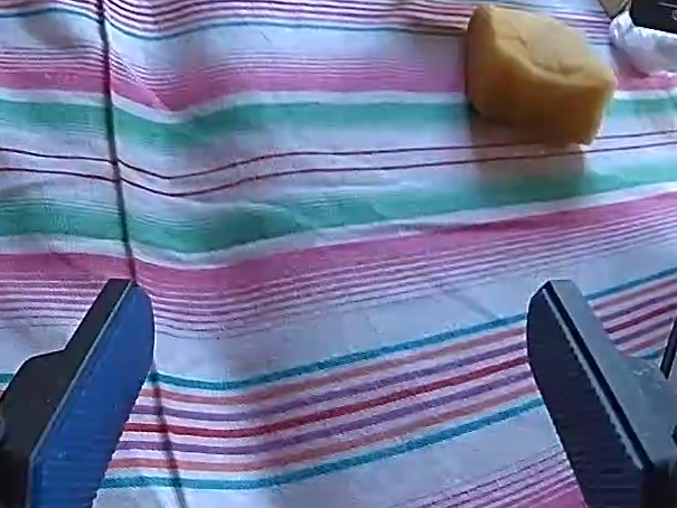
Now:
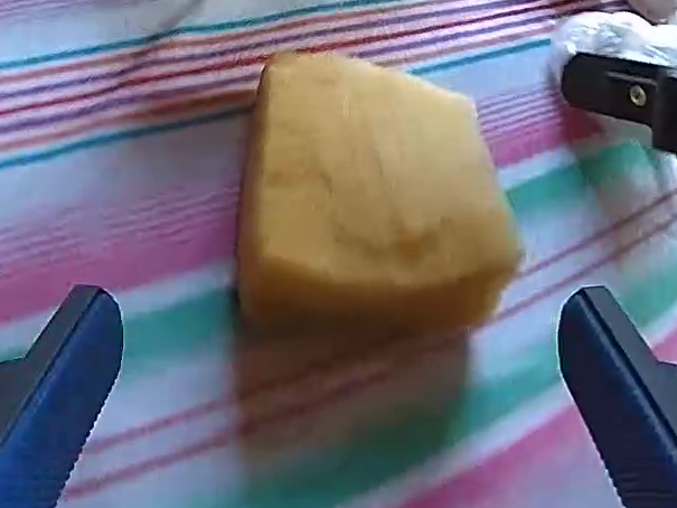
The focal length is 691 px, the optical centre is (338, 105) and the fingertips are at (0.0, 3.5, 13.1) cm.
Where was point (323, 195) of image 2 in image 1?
[524, 46]
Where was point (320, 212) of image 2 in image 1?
[524, 51]
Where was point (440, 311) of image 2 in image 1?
[577, 114]
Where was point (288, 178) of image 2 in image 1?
[508, 37]
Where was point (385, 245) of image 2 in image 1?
[555, 68]
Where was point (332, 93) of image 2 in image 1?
[520, 16]
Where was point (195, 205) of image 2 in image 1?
[441, 66]
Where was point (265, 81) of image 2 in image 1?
[486, 7]
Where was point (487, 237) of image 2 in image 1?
[600, 75]
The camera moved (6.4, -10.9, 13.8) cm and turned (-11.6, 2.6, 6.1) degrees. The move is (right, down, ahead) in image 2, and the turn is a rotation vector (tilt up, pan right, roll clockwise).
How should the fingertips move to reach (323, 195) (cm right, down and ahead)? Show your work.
Same point in image 1: (524, 46)
Lens distortion: small
Corrected for the turn = (524, 46) rotated by (11.6, -2.6, -6.1) degrees = (483, -116)
Disparity in y = -116 - 195 = -311 px
Pixels from centre = -116 - 105 = -221 px
Depth = (focal length * move down - pixels from centre * move ahead) / disparity = (691 * (-10.9) - (-221) * 13.8) / (-311) = (-7531.9 - (-3049.8)) / (-311) = -4482.1 / (-311) = 14.4 cm
Right of the camera = (x - centre x) * depth / focal length = (323 - 338) * 14.4 / 691 = -0.3 cm
Down from the camera = (y - centre y) * depth / focal length = (195 - 105) * 14.4 / 691 = 1.9 cm
Offset = (right, down, depth) - fingertips = (-0.3, 1.9, 14.4) - (0.0, 3.5, 13.1) = (-0.3, -1.6, 1.3) cm
Between the fingers? no
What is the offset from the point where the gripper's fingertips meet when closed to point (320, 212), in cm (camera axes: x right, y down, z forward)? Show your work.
Same point in image 1: (524, 51)
Lens distortion: small
Corrected for the turn = (524, 51) rotated by (11.6, -2.6, -6.1) degrees = (483, -111)
Disparity in y = -111 - 212 = -323 px
Pixels from centre = -111 - 105 = -216 px
Depth = (focal length * move down - pixels from centre * move ahead) / disparity = (691 * (-10.9) - (-216) * 13.8) / (-323) = (-7531.9 - (-2980.8)) / (-323) = -4551.1 / (-323) = 14.1 cm
Right of the camera = (x - centre x) * depth / focal length = (320 - 338) * 14.1 / 691 = -0.4 cm
Down from the camera = (y - centre y) * depth / focal length = (212 - 105) * 14.1 / 691 = 2.2 cm
Offset = (right, down, depth) - fingertips = (-0.4, 2.2, 14.1) - (0.0, 3.5, 13.1) = (-0.4, -1.3, 1.0) cm
Between the fingers? maybe
